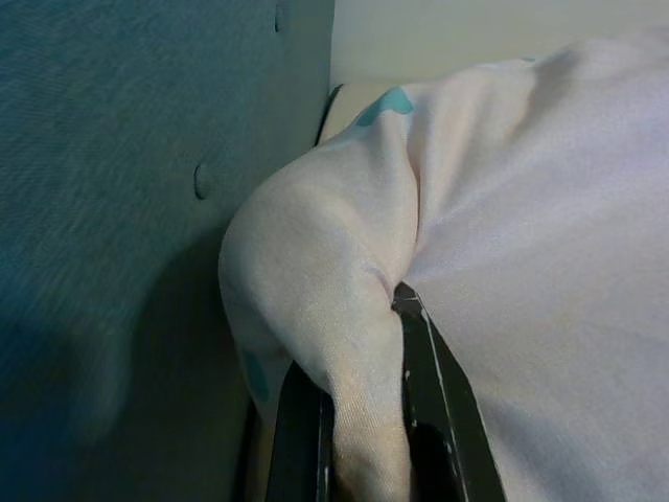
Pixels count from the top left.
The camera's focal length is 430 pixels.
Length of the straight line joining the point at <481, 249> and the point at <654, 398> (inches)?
2.0 in

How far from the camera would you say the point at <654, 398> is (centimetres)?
9.3 cm

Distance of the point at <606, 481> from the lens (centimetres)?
8.1 cm

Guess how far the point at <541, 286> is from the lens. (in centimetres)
11.5 cm

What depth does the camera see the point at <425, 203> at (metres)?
0.115 m

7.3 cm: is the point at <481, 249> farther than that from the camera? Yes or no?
Yes

